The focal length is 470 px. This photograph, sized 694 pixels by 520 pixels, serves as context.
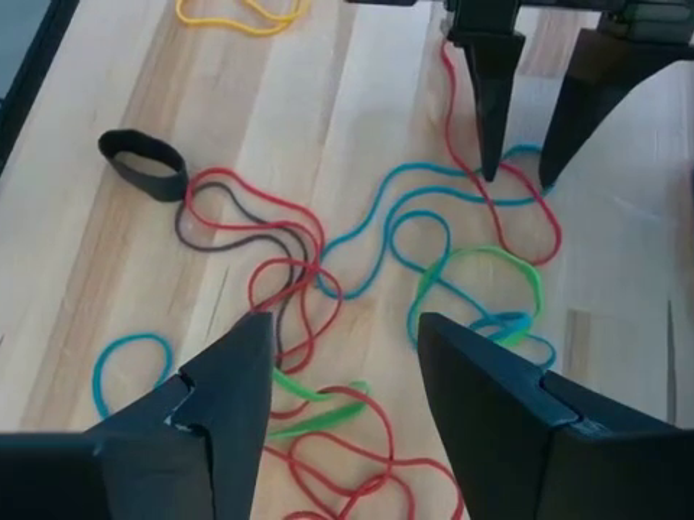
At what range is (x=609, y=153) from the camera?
0.823 ft

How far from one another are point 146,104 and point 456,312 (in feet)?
0.697

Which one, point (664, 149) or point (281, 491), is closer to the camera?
point (281, 491)

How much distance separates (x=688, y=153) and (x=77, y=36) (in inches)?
14.23

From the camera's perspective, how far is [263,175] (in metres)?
0.254

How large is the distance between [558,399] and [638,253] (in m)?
0.199

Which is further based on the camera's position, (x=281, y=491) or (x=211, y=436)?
(x=281, y=491)

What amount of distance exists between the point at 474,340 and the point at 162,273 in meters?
0.191

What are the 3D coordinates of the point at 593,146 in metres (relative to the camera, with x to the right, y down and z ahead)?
(0.127, -0.059, 0.252)

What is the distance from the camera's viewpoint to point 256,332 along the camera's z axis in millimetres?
91

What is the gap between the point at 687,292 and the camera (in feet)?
0.750

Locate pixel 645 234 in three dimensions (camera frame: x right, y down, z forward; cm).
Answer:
(14.4, -1.2, 23.7)

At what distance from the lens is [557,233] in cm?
23.8

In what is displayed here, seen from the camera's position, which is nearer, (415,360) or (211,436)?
(211,436)

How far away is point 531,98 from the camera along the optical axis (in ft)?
0.860

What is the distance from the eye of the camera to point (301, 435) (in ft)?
0.701

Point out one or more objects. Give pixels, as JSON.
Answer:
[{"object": "black band", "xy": [142, 162]}]

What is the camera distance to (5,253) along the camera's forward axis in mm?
246
